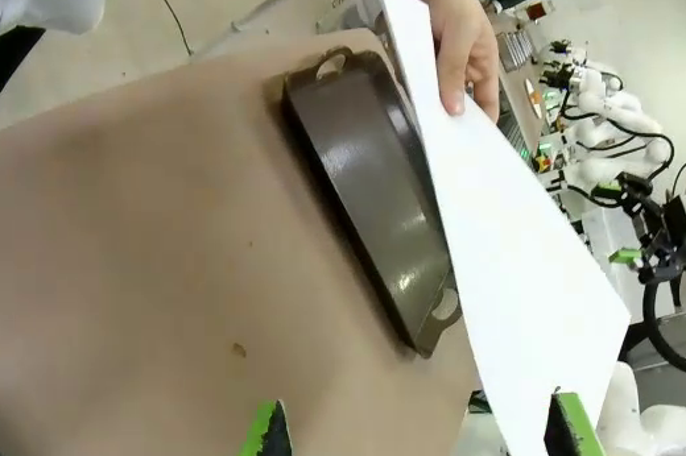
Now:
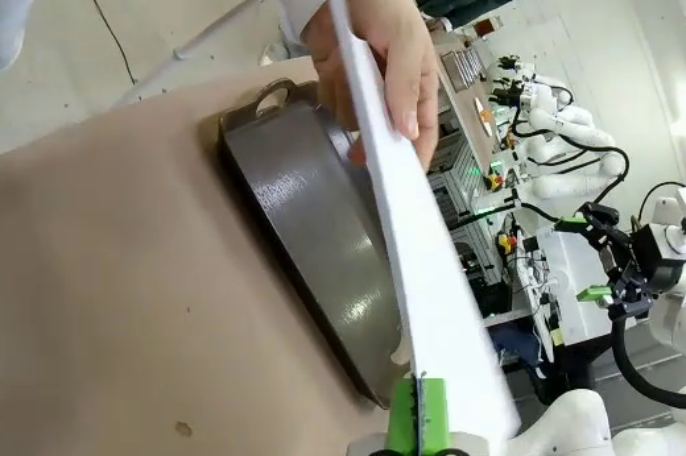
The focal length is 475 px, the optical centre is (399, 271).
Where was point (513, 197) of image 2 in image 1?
[560, 178]
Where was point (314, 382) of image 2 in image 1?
[361, 326]
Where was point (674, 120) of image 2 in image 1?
out of view
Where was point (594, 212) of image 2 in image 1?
[629, 182]
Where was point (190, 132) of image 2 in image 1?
[256, 89]
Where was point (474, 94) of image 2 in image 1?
[524, 75]
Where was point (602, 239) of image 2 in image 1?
[635, 207]
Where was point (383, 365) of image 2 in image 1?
[425, 320]
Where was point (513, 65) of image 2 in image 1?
[565, 49]
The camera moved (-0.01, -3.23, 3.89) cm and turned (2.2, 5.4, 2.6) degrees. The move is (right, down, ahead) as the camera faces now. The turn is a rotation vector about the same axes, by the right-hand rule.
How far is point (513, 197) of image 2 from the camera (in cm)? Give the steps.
In image 1: (560, 178)
Lens distortion: too large to triangulate
Depth by eye ≈ 222.8 cm
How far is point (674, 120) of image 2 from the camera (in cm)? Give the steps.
In image 1: out of view, so can't triangulate
Depth by eye ≈ 409.3 cm
